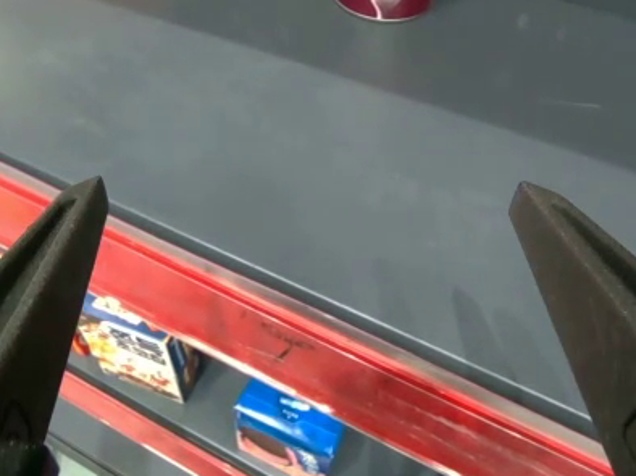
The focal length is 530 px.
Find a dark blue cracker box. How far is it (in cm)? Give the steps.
Position in the image: (289, 436)
Edges: (236, 406), (333, 458)
Size in the image = sqrt((333 - 236)**2 + (458 - 406)**2) = 110 px
True size ~ 9.2 cm
Distance from the camera = focal length * true size / size in the image = 530 * 9.2 / 110 = 44.3 cm
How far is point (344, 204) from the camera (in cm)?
26.9
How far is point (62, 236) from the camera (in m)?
0.098
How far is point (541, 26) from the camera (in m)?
0.368
